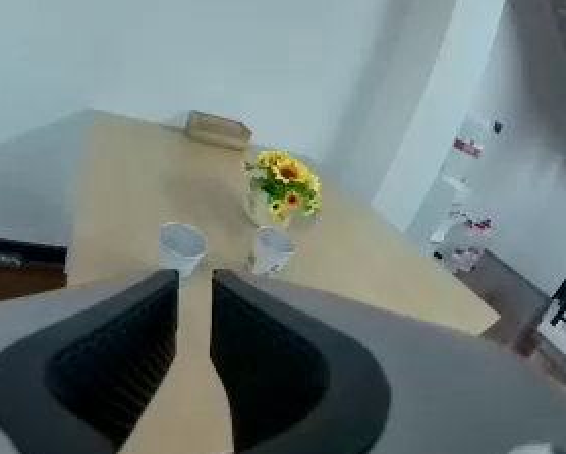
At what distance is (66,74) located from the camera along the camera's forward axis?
73.9 centimetres

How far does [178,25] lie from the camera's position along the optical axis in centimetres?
82.7

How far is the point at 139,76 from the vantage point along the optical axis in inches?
34.29

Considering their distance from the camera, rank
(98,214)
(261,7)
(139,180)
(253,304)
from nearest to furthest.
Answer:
(253,304)
(98,214)
(139,180)
(261,7)

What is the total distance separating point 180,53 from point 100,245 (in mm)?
771

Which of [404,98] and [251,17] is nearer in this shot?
[251,17]

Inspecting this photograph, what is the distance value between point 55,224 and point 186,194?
0.788m

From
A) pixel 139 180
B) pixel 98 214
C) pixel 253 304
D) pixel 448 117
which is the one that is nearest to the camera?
pixel 253 304

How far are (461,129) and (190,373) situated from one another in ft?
6.048

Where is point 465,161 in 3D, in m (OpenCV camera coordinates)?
(1.139, -0.332, 1.864)

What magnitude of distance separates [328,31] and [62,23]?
1.041 metres

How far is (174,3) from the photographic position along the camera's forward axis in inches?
30.41

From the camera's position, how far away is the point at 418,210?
197.8cm

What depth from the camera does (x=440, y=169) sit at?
1.823m

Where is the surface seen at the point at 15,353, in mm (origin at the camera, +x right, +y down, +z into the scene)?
(-56, 34, 55)

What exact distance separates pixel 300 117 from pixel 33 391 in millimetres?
1378

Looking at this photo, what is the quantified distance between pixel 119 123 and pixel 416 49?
1.323 metres

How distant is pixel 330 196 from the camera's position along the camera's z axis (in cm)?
111.6

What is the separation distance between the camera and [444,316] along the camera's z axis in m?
0.742

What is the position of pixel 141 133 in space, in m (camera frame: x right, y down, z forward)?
(-0.446, -0.283, 0.877)

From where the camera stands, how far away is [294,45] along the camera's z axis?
109.2 centimetres

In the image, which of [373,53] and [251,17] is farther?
[373,53]
